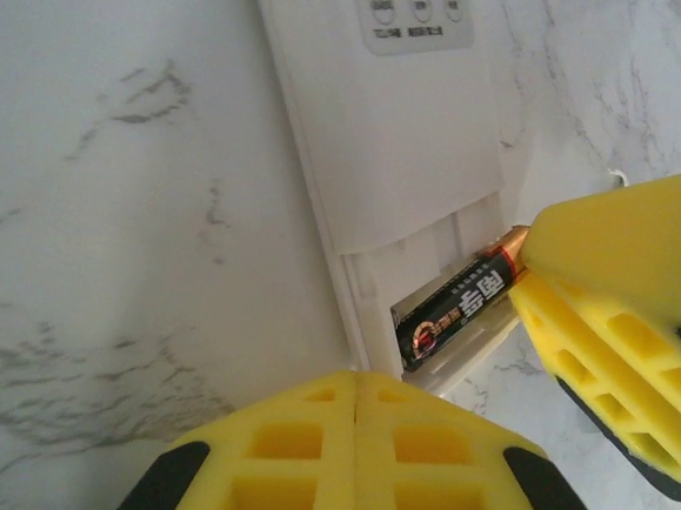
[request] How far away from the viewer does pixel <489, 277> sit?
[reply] Roughly 10 cm from the viewpoint.
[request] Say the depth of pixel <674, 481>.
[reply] It's roughly 11 cm from the lens.
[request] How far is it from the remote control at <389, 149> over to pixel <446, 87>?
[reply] They're about 2 cm apart.
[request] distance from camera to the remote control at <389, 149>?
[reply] The camera is 8 cm from the remote control at <389, 149>.
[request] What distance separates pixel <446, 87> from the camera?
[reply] Around 9 cm.
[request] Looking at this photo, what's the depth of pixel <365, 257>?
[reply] That's 9 cm.
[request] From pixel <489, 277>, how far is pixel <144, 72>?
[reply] It's about 8 cm.
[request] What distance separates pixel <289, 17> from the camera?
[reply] 8 cm or so.
